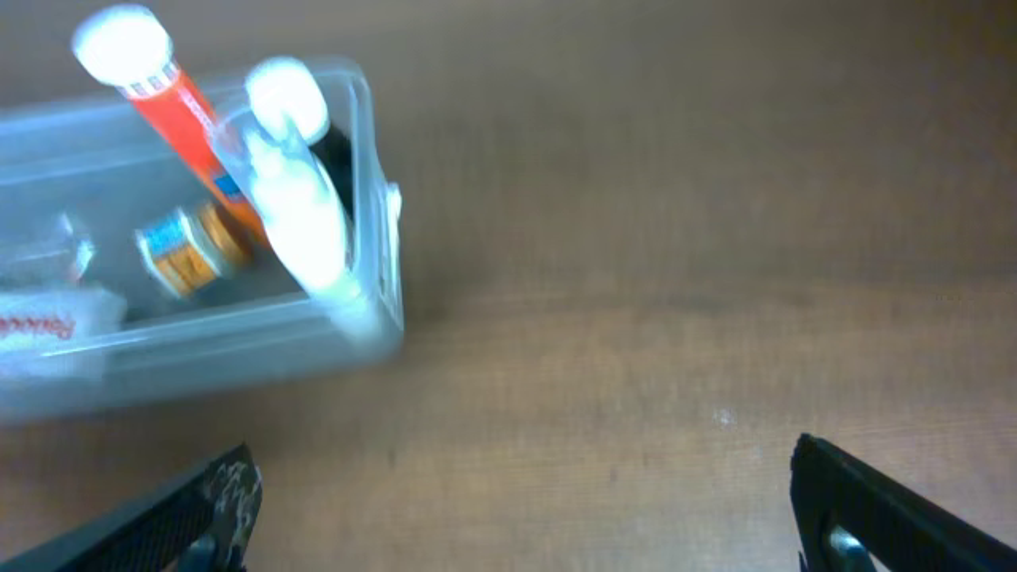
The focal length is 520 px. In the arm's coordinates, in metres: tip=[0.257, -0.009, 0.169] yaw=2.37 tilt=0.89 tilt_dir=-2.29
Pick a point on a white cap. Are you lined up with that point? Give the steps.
White cap: at (121, 45)
Spot straight below the gripper: (527, 515)
Offset right in the picture ~ -0.164 m
Offset up in the picture ~ 0.173 m
Picture right, in the arm's axes = (cos(yaw), sin(yaw)) = (cos(2.37), sin(2.37)) = (-0.717, 0.697)
Picture up, in the arm's axes = (-sin(yaw), cos(yaw)) = (-0.697, -0.717)
Move = offset right * picture right + offset up * picture up = -0.164 * (-0.717, 0.697) + 0.173 * (-0.697, -0.717) = (-0.003, -0.238) m
New position = tip + move = (0.257, -0.009) + (-0.003, -0.238) = (0.254, -0.247) m
Length of the move = sqrt((-0.003)**2 + (-0.238)**2) = 0.238 m
Lined up (within 0.02 m)? 0.238 >= 0.02, so no
